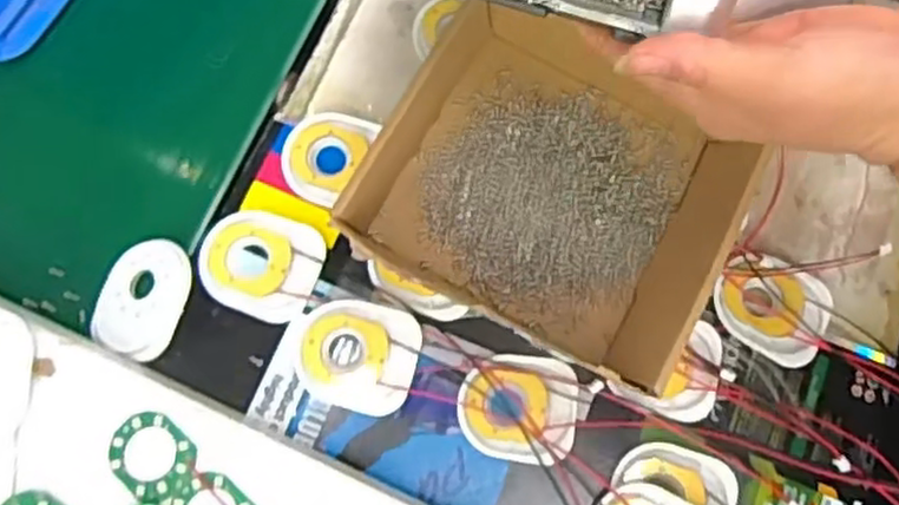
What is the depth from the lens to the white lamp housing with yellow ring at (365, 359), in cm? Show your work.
Opposite edges: (293, 349), (421, 349)
Physical size across the line of sight ≈ 6.1 cm
Apparent size = 421 − 293 = 128 px
Focal length ≈ 810 px
Distance = focal length × physical size ÷ apparent size = 810 × 6.1 ÷ 128 = 38.6 cm
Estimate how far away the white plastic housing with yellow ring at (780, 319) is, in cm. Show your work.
Opposite edges: (718, 279), (823, 339)
Physical size across the line of sight ≈ 6.1 cm
Apparent size = √((823 − 718)² + (339 − 279)²) = 121 px
Distance = focal length × physical size ÷ apparent size = 810 × 6.1 ÷ 121 = 40.8 cm
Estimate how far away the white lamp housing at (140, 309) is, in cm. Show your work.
Opposite edges: (166, 239), (118, 354)
Physical size across the line of sight ≈ 6.2 cm
Apparent size = √((166 − 118)² + (354 − 239)²) = 125 px
Distance = focal length × physical size ÷ apparent size = 810 × 6.2 ÷ 125 = 40.2 cm
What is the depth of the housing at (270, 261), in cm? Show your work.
Opposite edges: (201, 244), (315, 285)
Physical size across the line of sight ≈ 6.0 cm
Apparent size = √((315 − 201)² + (285 − 244)²) = 121 px
Distance = focal length × physical size ÷ apparent size = 810 × 6.0 ÷ 121 = 40.2 cm
